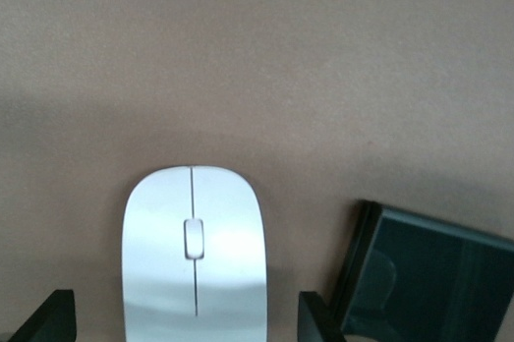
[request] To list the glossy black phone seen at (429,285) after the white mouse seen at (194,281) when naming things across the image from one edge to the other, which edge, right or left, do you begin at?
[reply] Left.
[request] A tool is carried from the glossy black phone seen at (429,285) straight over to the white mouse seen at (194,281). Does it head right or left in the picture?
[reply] Left.
